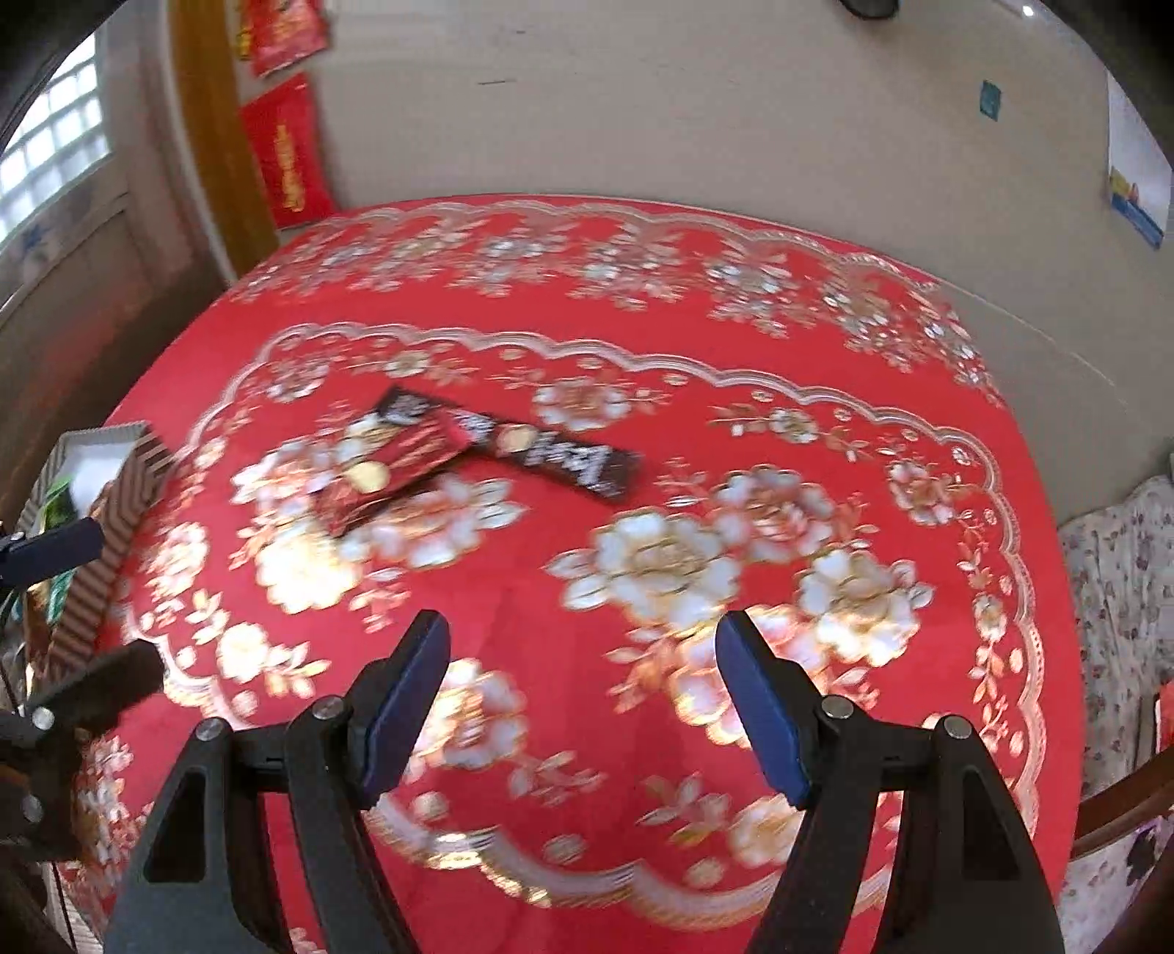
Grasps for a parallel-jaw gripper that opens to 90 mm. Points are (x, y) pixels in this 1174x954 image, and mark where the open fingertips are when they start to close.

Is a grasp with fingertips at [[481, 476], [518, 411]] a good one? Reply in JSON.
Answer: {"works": true}

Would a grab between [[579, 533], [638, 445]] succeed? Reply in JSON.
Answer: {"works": false, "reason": "off_balance"}

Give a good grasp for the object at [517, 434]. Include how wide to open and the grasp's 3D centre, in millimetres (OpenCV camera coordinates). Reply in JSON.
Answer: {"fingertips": [[465, 392], [484, 480]], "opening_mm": 65, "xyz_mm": [-55, -32, 223]}

